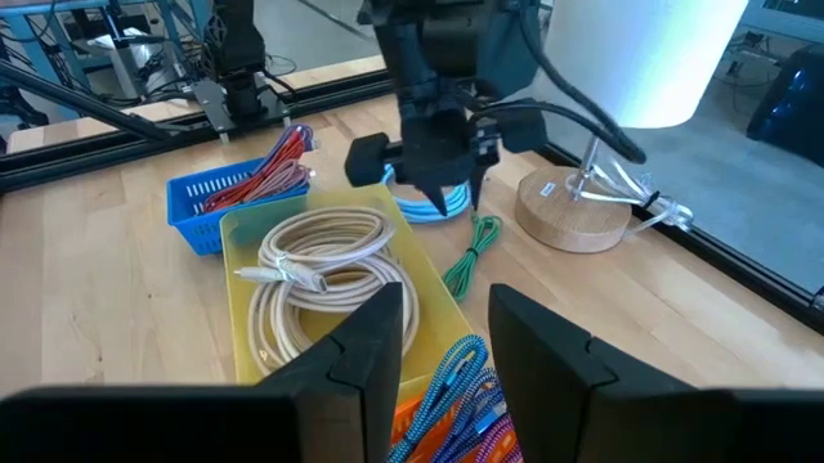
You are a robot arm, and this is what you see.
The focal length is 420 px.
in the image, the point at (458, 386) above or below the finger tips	below
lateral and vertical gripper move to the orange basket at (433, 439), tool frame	right by 0.2 inches; down by 7.5 inches
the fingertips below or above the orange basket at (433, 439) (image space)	above
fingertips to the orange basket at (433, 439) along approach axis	5.2 inches
